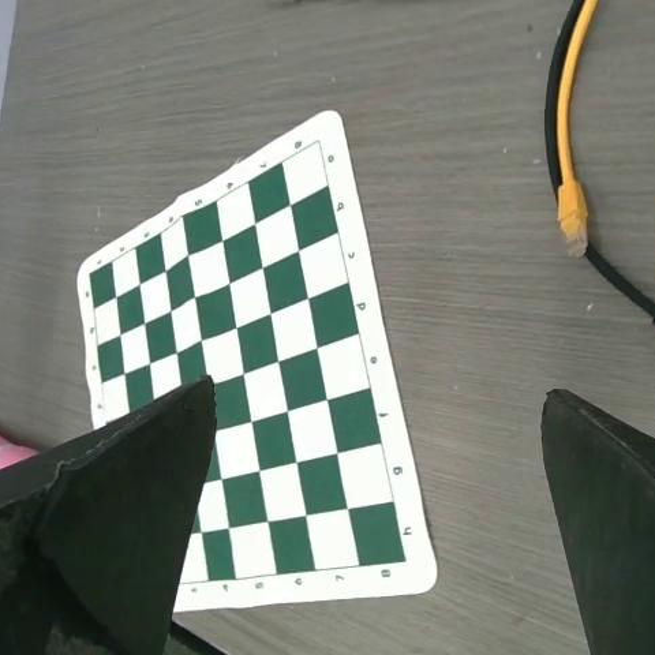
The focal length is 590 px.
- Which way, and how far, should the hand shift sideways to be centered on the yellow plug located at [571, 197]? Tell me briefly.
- It's 4.0 inches to the right.
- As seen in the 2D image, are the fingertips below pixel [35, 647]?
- No.
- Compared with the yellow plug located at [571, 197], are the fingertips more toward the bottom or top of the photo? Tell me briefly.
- The fingertips are closer to the bottom edge than the yellow plug located at [571, 197].
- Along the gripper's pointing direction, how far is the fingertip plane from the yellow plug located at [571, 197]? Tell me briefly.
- About 6.8 inches along the axis.
